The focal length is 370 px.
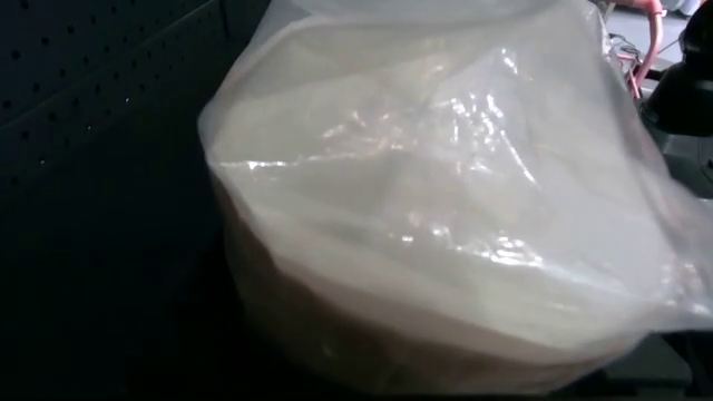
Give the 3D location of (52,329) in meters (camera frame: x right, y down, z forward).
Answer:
(-0.178, 0.072, 0.217)

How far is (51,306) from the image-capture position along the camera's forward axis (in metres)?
0.224

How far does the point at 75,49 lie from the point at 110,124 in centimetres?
6.8

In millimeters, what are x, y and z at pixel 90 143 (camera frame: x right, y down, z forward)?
(-236, -58, 327)

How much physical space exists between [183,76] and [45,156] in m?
0.163

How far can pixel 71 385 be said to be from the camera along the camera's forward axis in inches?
7.85

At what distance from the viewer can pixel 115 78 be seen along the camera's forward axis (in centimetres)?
35.6

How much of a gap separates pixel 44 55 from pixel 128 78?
7.8 centimetres

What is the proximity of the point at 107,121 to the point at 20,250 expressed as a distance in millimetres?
149

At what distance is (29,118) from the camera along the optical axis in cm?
28.5

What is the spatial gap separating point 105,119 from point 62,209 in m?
0.117

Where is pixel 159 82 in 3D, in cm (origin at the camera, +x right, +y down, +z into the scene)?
(-21.2, -13.5, 39.7)

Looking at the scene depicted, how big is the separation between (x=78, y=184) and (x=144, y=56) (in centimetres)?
16.6

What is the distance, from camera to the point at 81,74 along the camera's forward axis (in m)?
0.320

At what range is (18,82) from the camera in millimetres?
275

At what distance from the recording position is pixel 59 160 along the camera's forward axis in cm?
30.7

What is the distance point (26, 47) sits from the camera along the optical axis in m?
0.277

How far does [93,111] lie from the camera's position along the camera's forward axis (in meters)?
0.335
